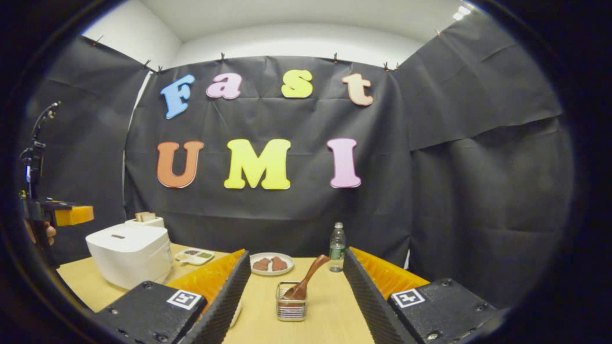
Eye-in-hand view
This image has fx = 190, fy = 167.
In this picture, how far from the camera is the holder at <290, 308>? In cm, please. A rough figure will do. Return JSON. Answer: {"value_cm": 32}
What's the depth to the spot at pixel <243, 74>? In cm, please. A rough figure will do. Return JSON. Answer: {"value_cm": 104}
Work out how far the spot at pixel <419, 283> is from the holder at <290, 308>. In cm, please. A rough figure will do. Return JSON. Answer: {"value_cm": 39}
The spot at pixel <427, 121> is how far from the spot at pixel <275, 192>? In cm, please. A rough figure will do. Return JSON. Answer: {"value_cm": 99}
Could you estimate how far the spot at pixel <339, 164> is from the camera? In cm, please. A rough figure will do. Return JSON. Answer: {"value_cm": 102}
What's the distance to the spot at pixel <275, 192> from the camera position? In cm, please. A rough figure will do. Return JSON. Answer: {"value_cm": 98}
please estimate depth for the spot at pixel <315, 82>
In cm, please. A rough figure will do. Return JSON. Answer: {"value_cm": 110}
